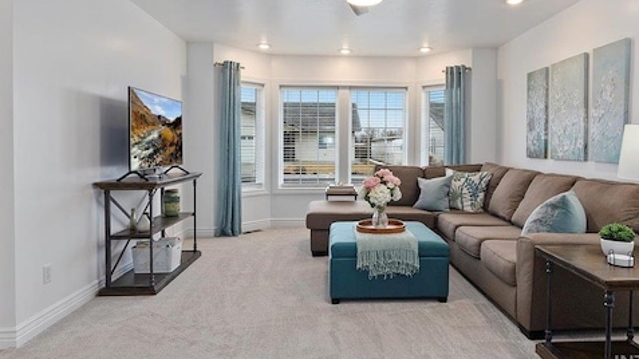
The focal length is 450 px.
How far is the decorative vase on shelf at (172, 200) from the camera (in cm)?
459.0
